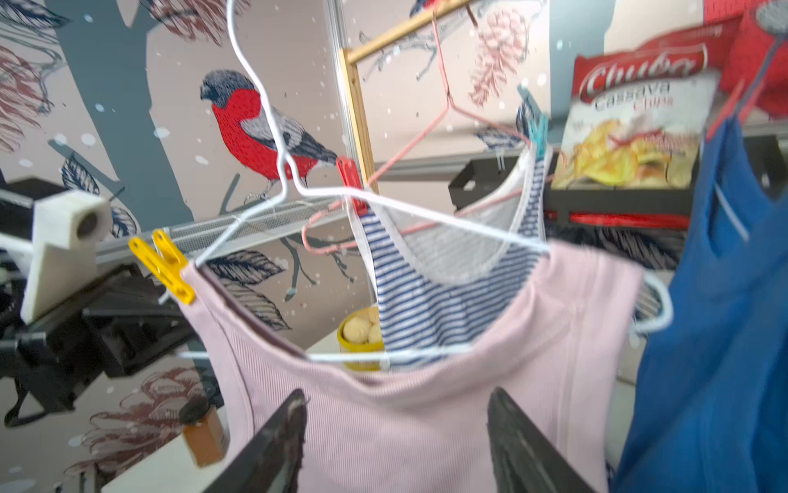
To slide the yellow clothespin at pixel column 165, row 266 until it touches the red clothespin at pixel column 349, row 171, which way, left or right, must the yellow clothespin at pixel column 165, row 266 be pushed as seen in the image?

right

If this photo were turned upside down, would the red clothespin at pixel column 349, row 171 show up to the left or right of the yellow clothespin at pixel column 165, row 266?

left

